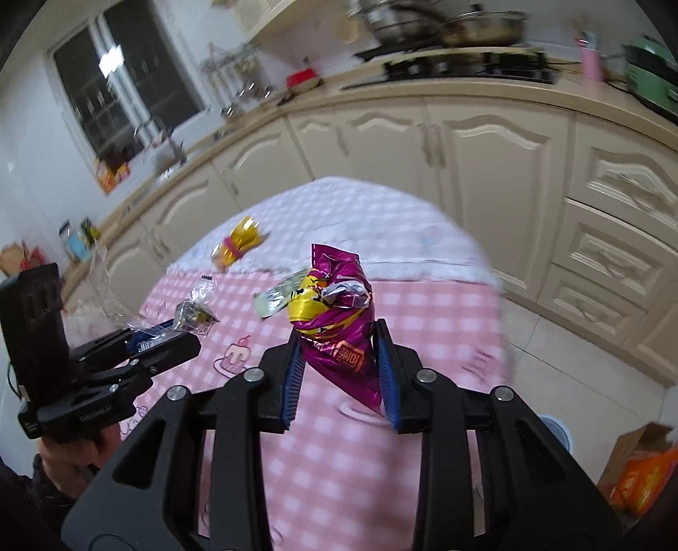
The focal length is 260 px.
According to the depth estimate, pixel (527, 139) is 17.4 inches from the camera.
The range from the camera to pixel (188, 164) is 38.4 inches.
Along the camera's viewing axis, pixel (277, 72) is 59.3 inches out.
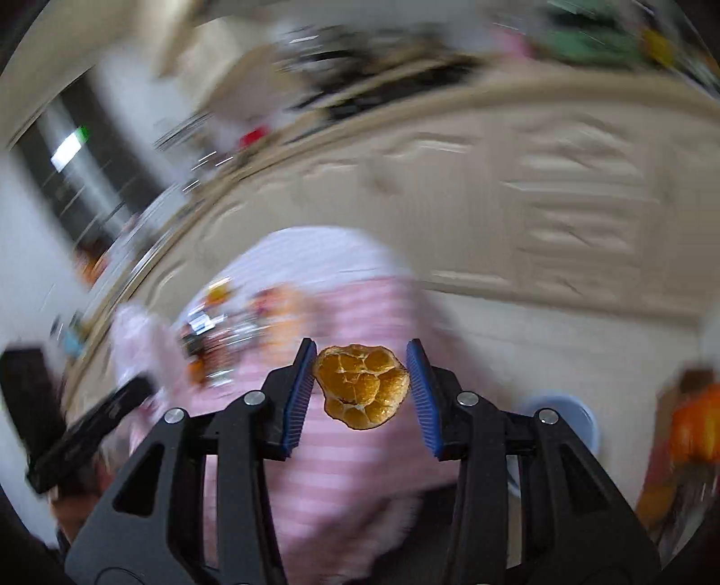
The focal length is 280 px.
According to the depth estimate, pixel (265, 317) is 13.0 inches from the camera.
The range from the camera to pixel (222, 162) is 66.3 inches.
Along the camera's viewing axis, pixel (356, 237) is 15.8 inches out.
